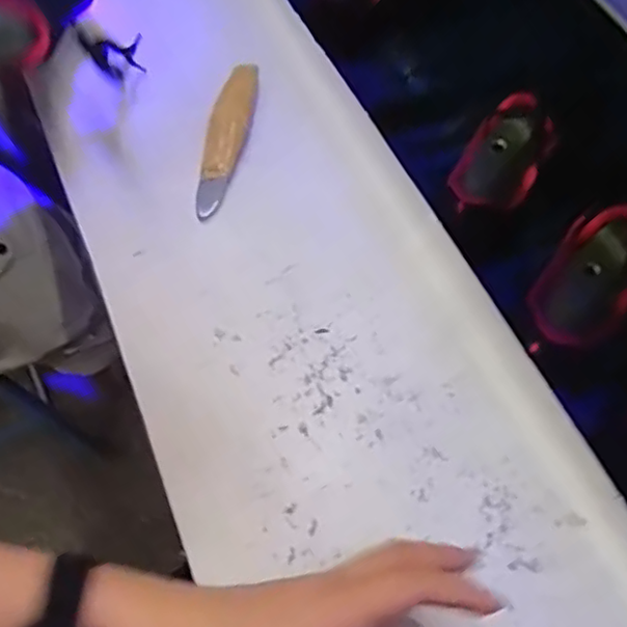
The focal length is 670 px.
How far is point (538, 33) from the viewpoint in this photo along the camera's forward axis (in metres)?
0.726

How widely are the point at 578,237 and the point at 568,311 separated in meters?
0.070

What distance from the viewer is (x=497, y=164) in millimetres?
554

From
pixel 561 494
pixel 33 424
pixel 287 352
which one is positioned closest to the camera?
pixel 561 494

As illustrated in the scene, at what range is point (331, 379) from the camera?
46.9 cm

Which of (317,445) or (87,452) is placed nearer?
(317,445)

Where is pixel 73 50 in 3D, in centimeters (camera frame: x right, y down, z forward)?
(-17.9, -19.5, 52.2)

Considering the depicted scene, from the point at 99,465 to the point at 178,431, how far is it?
0.882m

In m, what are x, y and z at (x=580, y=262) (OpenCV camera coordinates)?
(0.202, -0.038, 0.502)

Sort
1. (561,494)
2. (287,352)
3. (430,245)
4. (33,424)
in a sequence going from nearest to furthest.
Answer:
(561,494) → (287,352) → (430,245) → (33,424)

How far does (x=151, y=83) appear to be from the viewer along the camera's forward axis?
64.7cm

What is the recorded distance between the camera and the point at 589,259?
496 millimetres

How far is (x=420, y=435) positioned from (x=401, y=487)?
3.9 centimetres

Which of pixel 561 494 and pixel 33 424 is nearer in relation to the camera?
pixel 561 494

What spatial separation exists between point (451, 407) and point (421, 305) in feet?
0.279

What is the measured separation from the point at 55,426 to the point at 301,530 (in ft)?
2.945

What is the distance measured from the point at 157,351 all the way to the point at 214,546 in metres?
0.143

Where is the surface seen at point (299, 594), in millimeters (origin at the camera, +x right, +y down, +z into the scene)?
(-6, 131, 304)

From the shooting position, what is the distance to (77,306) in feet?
2.483

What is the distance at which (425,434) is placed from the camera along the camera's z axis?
0.447 meters

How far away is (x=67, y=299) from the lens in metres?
0.750

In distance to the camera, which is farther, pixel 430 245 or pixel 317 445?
pixel 430 245

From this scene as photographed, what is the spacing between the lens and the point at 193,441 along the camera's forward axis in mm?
431
